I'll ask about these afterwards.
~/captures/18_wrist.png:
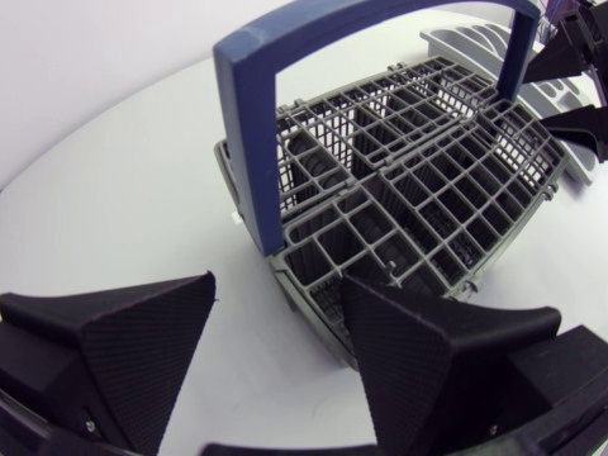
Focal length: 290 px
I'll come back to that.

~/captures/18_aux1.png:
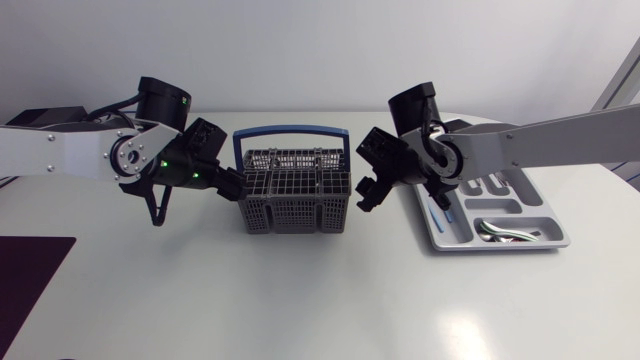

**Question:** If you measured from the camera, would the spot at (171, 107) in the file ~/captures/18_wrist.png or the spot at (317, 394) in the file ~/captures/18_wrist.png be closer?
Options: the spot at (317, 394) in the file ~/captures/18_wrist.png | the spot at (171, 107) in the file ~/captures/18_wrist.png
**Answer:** the spot at (317, 394) in the file ~/captures/18_wrist.png

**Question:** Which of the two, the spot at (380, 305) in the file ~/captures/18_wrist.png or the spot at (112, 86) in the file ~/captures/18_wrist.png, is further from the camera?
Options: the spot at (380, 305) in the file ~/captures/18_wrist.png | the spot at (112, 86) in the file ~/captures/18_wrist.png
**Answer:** the spot at (112, 86) in the file ~/captures/18_wrist.png

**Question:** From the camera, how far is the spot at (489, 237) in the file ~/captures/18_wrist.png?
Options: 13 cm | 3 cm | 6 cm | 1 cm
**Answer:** 13 cm

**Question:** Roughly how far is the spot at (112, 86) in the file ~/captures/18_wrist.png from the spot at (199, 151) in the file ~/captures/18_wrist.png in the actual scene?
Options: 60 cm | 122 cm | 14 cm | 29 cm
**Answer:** 29 cm

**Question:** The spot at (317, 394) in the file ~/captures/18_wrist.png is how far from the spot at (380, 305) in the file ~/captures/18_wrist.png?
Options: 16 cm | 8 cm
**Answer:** 16 cm

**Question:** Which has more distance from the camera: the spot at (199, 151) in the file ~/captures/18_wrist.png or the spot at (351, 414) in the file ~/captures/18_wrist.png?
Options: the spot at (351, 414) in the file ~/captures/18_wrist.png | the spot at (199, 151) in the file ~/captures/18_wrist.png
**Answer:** the spot at (199, 151) in the file ~/captures/18_wrist.png

